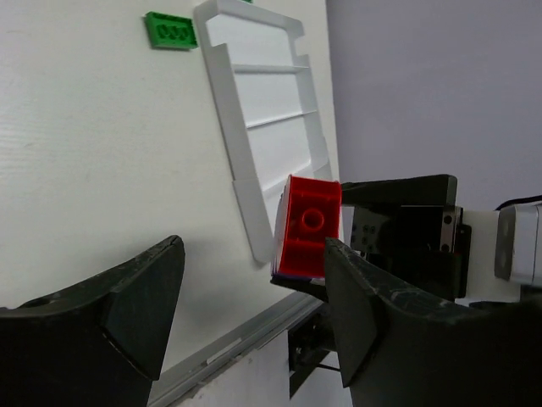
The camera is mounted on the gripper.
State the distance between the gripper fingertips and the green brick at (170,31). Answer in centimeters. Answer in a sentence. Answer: The gap between the jaw tips and the green brick at (170,31) is about 31.1 centimeters.
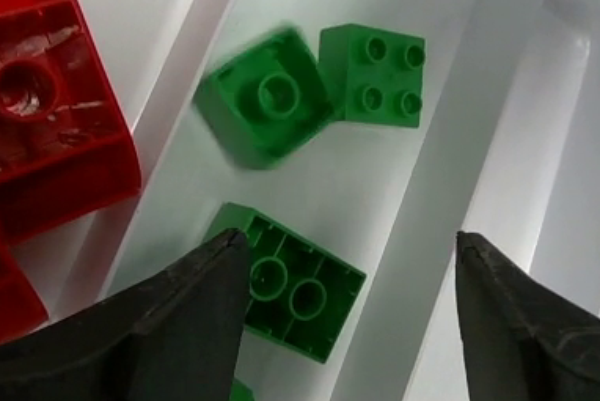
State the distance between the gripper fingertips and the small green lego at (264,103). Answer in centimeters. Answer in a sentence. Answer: The gap between the jaw tips and the small green lego at (264,103) is about 5.7 centimeters.
